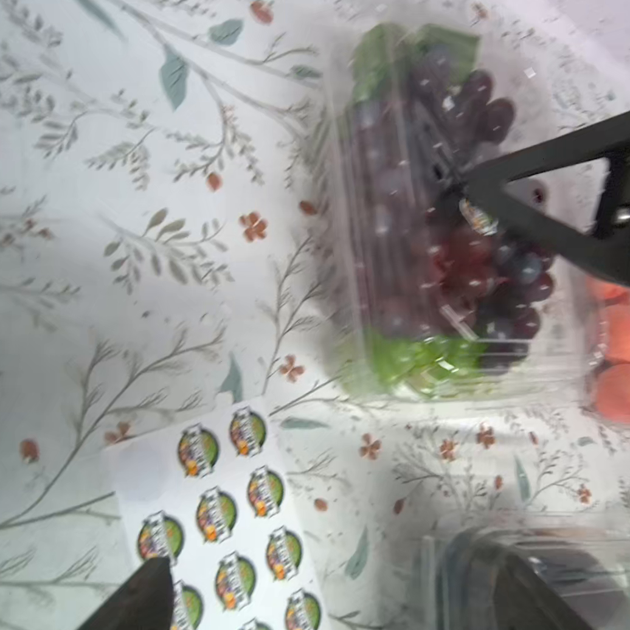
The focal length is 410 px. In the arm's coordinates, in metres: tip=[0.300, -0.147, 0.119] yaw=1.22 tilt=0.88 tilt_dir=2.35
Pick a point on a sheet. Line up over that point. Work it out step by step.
Sheet: pixel (230, 540)
Going straight down, the gripper lands at: (234, 528)
Offset right in the picture ≈ -0.001 m
Offset up in the picture ≈ -0.005 m
Picture right, in the arm's axes = (cos(yaw), sin(yaw)) = (cos(1.22), sin(1.22)) = (0.344, 0.939)
Picture up, in the arm's axes = (-sin(yaw), cos(yaw)) = (-0.939, 0.344)
Move = offset right * picture right + offset up * picture up = -0.001 * (0.344, 0.939) + (-0.005) * (-0.939, 0.344) = (0.004, -0.003) m
Target = tip + move = (0.300, -0.147) + (0.004, -0.003) = (0.304, -0.150) m
Distance to move = sqrt(0.004^2 + (-0.003)^2) = 0.005 m
Lined up to begin with (within 0.02 m)? 0.005 < 0.02, so yes
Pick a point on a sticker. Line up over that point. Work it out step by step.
Sticker: pixel (478, 215)
Going straight down, the gripper lands at: (234, 528)
Offset right in the picture ≈ 0.088 m
Offset up in the picture ≈ 0.133 m
Picture right, in the arm's axes = (cos(yaw), sin(yaw)) = (cos(1.22), sin(1.22)) = (0.344, 0.939)
Picture up, in the arm's axes = (-sin(yaw), cos(yaw)) = (-0.939, 0.344)
Move = offset right * picture right + offset up * picture up = 0.088 * (0.344, 0.939) + 0.133 * (-0.939, 0.344) = (-0.095, 0.128) m
Target = tip + move = (0.300, -0.147) + (-0.095, 0.128) = (0.205, -0.019) m
Distance to move = sqrt((-0.095)^2 + 0.128^2) = 0.159 m
Lined up to begin with (within 0.02 m)? 0.159 >= 0.02, so no
